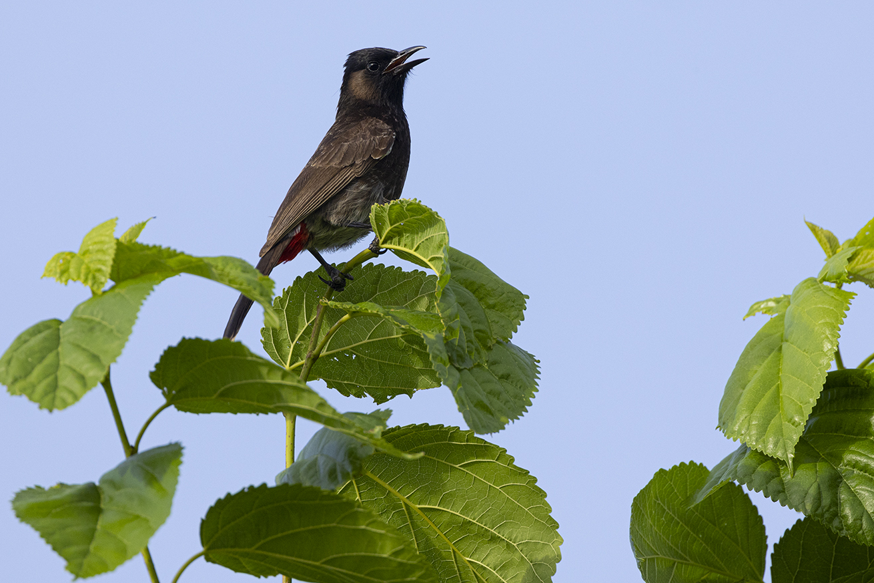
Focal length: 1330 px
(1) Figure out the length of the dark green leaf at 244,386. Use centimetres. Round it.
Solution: 14 centimetres
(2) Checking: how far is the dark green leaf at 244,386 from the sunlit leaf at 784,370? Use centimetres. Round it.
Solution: 30 centimetres
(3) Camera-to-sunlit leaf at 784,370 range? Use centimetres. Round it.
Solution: 74 centimetres
